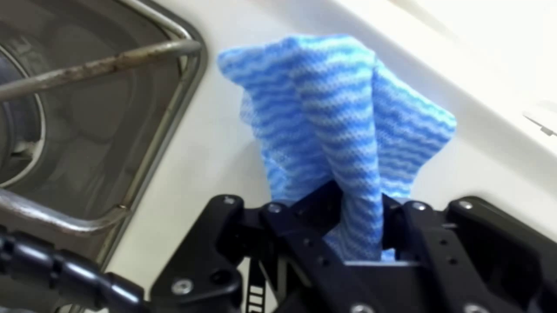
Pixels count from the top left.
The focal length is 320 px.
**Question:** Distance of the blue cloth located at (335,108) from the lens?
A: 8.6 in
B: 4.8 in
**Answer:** B

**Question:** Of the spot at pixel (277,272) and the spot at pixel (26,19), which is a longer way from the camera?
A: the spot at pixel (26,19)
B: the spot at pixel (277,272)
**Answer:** A

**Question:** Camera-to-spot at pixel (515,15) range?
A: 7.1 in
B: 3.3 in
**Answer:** A

